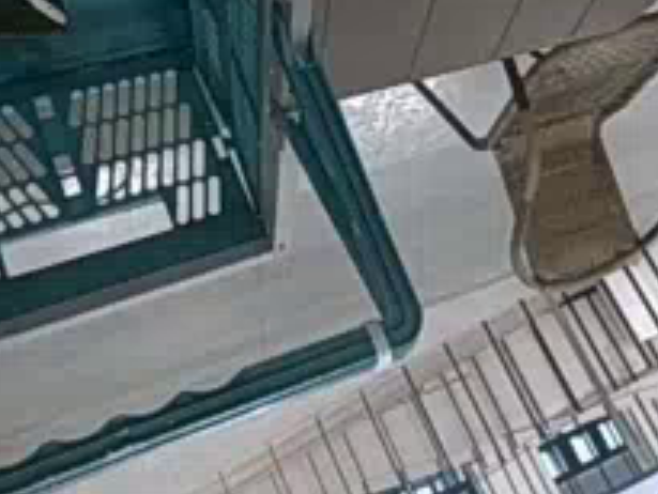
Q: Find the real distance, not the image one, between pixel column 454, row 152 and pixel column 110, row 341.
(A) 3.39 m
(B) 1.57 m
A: (B)
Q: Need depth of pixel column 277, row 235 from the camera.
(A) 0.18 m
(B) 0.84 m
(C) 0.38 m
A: (C)
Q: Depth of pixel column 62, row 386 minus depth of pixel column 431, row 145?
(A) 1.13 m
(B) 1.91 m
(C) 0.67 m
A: (C)
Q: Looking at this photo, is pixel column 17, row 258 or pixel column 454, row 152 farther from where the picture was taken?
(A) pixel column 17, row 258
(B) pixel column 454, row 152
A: (B)
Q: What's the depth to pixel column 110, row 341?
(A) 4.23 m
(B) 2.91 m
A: (B)
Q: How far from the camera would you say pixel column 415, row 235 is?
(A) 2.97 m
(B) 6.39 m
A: (A)
